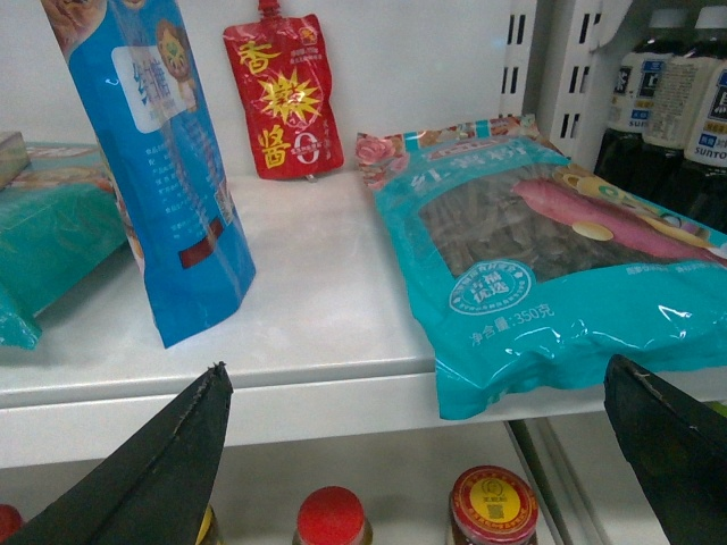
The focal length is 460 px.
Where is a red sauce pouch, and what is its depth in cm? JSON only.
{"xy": [284, 102], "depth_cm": 45.6}
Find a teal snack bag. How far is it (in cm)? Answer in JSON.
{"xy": [545, 273], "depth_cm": 22.8}
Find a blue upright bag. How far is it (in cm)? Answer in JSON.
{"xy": [172, 172], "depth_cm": 21.4}
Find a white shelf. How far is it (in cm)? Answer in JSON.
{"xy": [318, 399], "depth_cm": 22.3}
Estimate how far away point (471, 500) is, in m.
0.382
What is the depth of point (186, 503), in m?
0.079
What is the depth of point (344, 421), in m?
0.228
